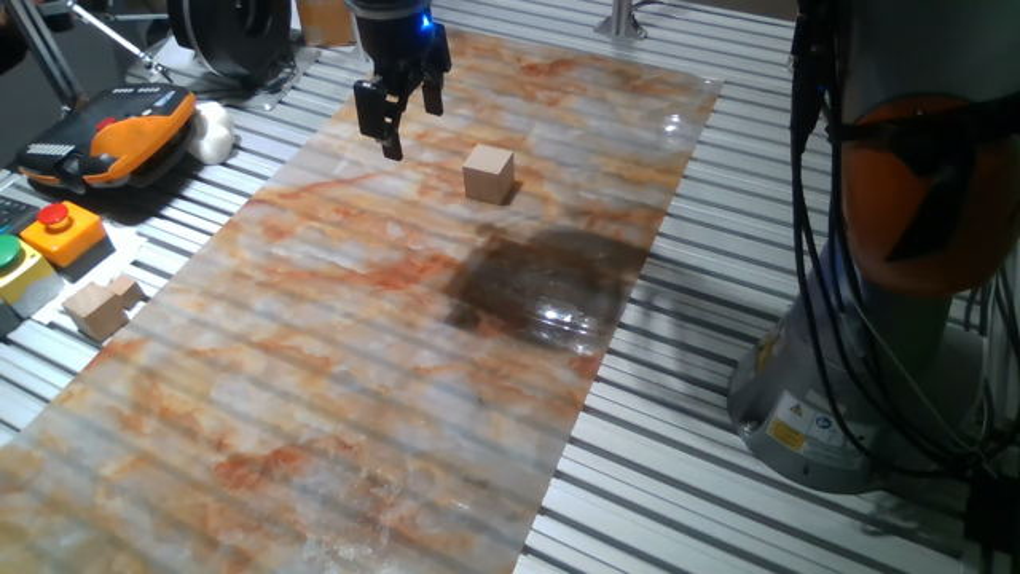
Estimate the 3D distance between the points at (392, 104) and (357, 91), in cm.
4.4
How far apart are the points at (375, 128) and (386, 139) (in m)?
0.027
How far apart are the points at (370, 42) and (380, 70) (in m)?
0.031
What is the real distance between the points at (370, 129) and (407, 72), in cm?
6.9
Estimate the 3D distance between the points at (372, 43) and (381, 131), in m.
0.085
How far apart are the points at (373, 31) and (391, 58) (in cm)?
3.0
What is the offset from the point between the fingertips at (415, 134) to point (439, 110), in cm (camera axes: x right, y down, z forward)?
2.5, -3.1, 1.8
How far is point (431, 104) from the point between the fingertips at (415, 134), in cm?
4.5
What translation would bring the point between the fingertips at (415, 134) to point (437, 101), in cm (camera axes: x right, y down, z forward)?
2.5, -4.0, 0.8
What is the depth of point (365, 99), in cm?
72.8
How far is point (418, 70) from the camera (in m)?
0.777
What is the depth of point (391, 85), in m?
0.743
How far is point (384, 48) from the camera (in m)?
0.715
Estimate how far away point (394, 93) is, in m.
0.759
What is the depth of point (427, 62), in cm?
77.4
